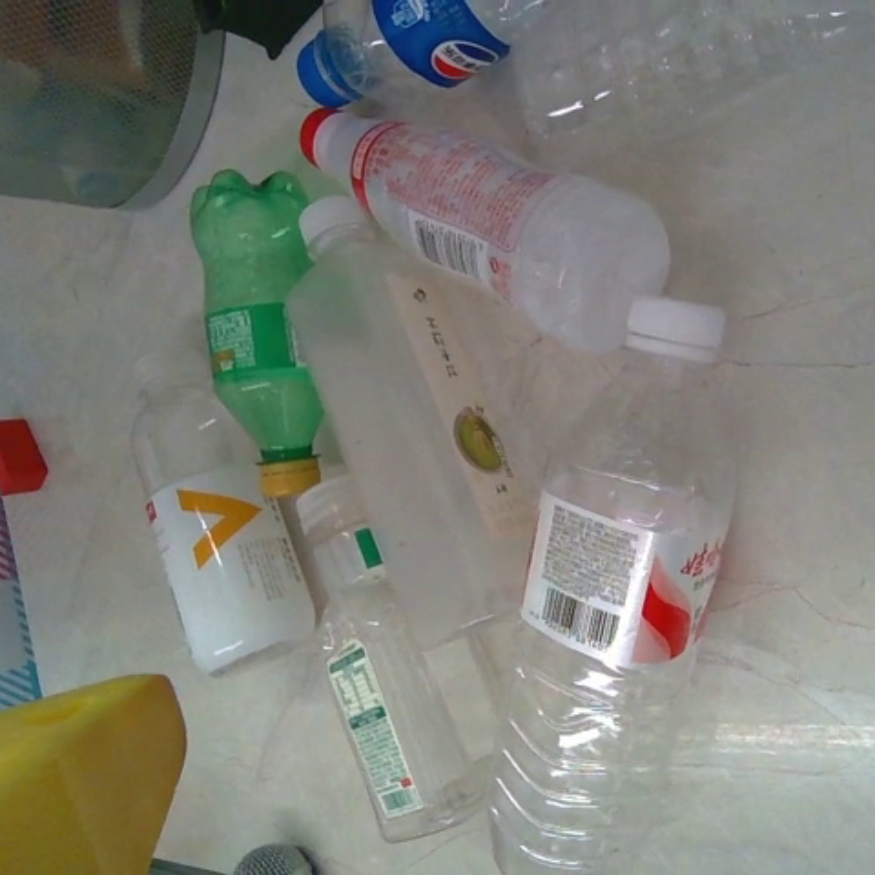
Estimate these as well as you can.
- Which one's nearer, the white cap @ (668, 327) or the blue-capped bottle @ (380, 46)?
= white cap
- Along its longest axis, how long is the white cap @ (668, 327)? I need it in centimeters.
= 3.0
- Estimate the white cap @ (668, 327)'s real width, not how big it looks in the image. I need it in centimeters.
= 1.7
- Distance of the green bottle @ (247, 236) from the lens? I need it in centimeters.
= 34.2
